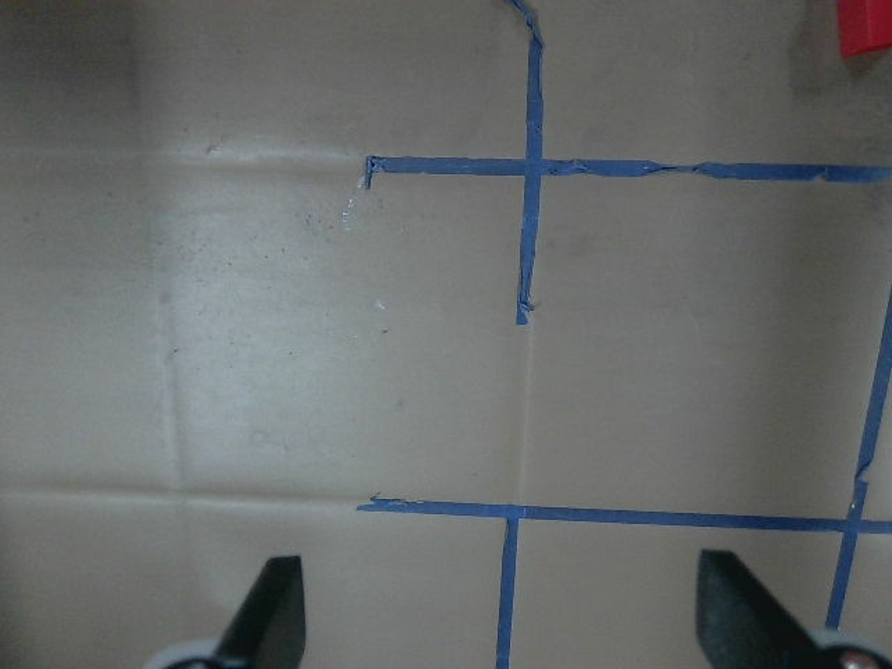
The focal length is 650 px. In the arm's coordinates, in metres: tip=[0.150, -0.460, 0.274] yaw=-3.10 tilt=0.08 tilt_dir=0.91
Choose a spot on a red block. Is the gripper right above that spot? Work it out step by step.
Red block: pixel (862, 27)
Going straight down, the gripper lands at: (490, 346)
Gap right in the image: about 0.209 m
Gap up in the image: about 0.185 m
Image right, in the arm's axes = (cos(yaw), sin(yaw)) = (cos(-3.10), sin(-3.10)) = (-0.999, -0.042)
Image up, in the arm's axes = (-sin(yaw), cos(yaw)) = (0.042, -0.999)
Move = gap right * image right + gap up * image up = 0.209 * (-0.999, -0.042) + 0.185 * (0.042, -0.999) = (-0.201, -0.194) m
New position = tip + move = (0.150, -0.460) + (-0.201, -0.194) = (-0.051, -0.654) m
Distance to move = sqrt((-0.201)^2 + (-0.194)^2) = 0.279 m
Lined up (within 0.02 m)? 0.279 >= 0.02, so no
